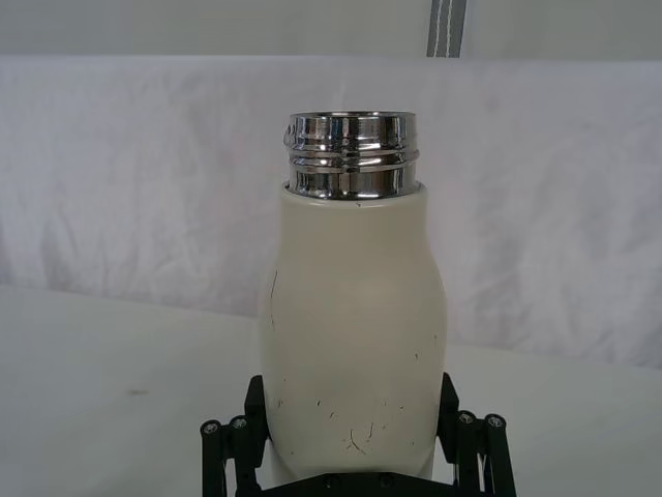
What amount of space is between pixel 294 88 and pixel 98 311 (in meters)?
0.367

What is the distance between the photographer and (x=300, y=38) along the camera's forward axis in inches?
27.32

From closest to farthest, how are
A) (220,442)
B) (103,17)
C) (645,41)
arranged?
1. (220,442)
2. (645,41)
3. (103,17)

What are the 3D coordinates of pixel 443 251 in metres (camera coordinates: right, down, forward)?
(0.133, -0.005, 0.500)

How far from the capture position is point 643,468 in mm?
299

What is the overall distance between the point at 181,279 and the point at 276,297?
0.502 meters

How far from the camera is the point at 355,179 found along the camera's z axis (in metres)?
0.117

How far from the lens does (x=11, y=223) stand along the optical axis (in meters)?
0.621

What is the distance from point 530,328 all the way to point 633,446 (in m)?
0.196

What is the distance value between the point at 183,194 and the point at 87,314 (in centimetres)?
19.2

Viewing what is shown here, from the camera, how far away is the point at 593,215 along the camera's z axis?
1.494 ft

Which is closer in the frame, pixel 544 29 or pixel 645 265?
pixel 645 265

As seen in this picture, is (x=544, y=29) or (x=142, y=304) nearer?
(x=142, y=304)

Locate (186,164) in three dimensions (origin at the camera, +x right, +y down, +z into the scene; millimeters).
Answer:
(-195, -120, 535)

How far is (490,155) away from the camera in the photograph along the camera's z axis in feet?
1.504

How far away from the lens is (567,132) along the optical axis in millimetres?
437

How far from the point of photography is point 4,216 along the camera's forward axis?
621mm

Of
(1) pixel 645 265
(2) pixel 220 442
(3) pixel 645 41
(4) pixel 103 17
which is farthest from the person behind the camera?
(4) pixel 103 17

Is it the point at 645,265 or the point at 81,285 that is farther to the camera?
the point at 81,285

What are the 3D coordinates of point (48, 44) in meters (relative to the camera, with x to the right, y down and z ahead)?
(-0.562, -0.414, 0.792)

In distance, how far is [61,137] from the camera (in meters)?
0.562

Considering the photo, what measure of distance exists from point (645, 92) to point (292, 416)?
48.8cm

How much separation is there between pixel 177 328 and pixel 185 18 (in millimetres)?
577
